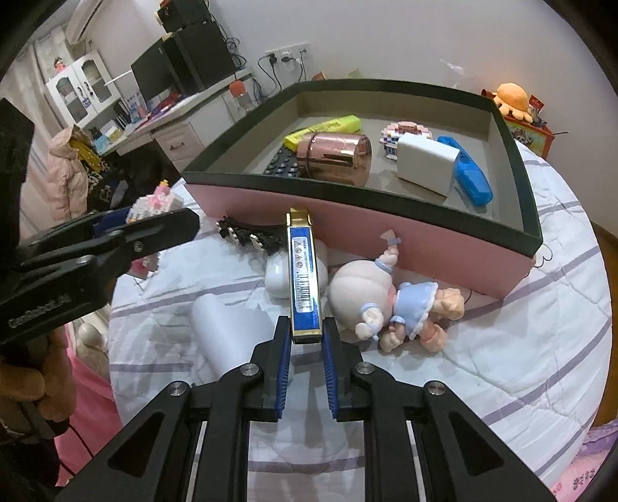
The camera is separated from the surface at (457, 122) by 0.211 m.
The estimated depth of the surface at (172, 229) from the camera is 0.108 m.
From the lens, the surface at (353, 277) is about 0.123 m away.
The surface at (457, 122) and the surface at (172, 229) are 0.320 m apart.
